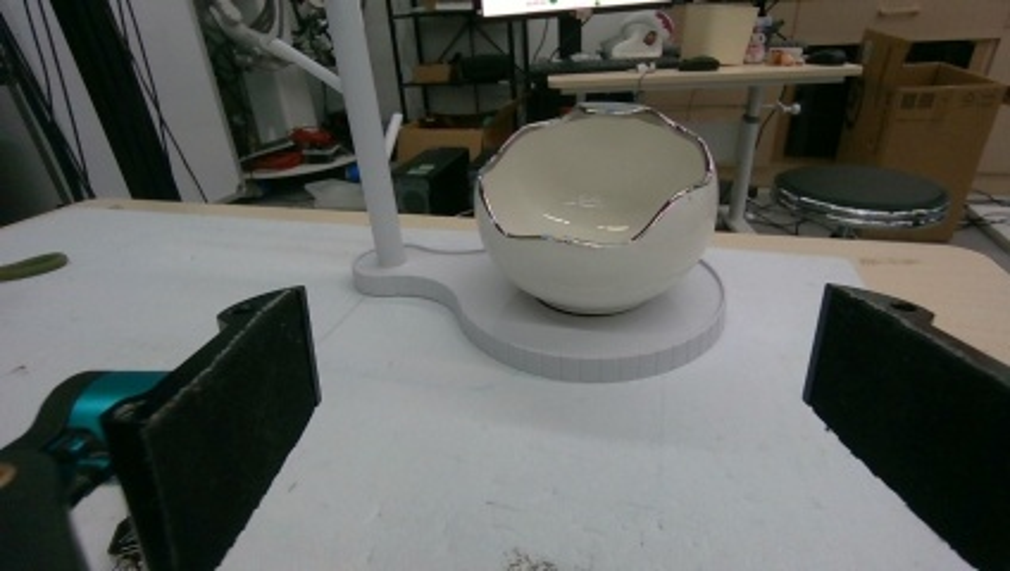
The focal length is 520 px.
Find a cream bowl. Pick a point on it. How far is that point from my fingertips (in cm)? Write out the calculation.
Where the fingertips would meet: at (545, 314), depth ≈ 11.2 cm
Cream bowl: at (596, 208), depth ≈ 34.1 cm
Ahead = object depth - fingertip depth = 34.1 - 11.2 = 22.9 cm
Right of the fingertips ≈ 5.1 cm
Down from the fingertips ≈ -5.7 cm
Total distance = sqrt(ahead^2 + right^2 + down^2) = sqrt(22.9^2 + 5.1^2 + (-5.7)^2) = 24.1 cm
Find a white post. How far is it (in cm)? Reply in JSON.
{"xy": [358, 132], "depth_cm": 33.1}
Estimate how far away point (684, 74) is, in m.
1.349
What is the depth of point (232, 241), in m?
0.471
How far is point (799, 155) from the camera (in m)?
2.268
